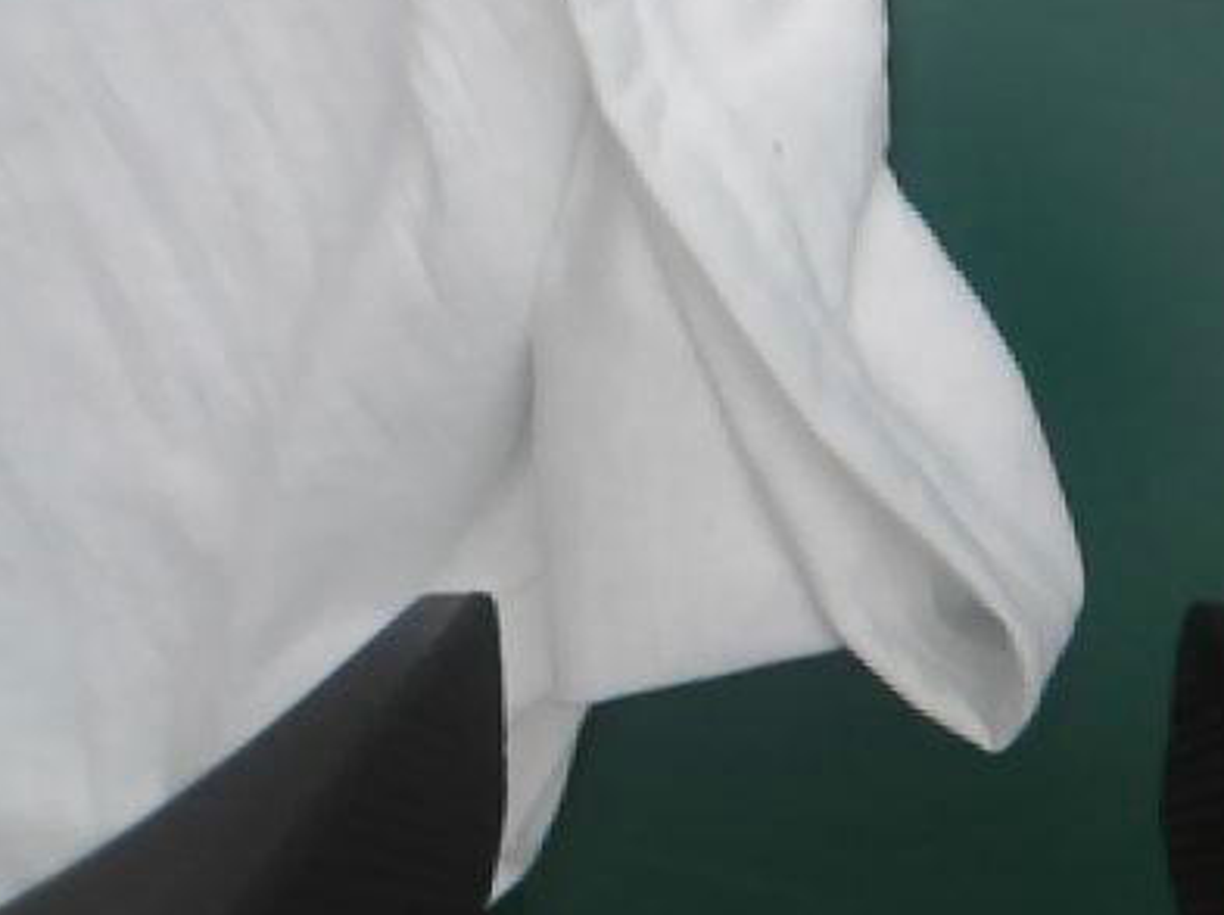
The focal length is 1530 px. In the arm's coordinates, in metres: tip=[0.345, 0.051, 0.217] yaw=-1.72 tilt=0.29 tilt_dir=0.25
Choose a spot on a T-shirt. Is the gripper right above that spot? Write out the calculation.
T-shirt: at (917, 533)
Spot straight below the gripper: (909, 448)
Offset right in the image ≈ 0.001 m
Offset up in the image ≈ -0.014 m
Image right, in the arm's axes = (cos(yaw), sin(yaw)) = (cos(-1.72), sin(-1.72)) = (-0.149, -0.989)
Image up, in the arm's axes = (-sin(yaw), cos(yaw)) = (0.989, -0.149)
Move = offset right × image right + offset up × image up = 0.001 × (-0.149, -0.989) + (-0.014) × (0.989, -0.149) = (-0.014, 0.001) m
Goal = tip + move = (0.345, 0.051) + (-0.014, 0.001) = (0.331, 0.052) m
Length of the move = √((-0.014)² + 0.001²) = 0.014 m
Lined up (within 0.02 m)? 0.014 < 0.02, so yes
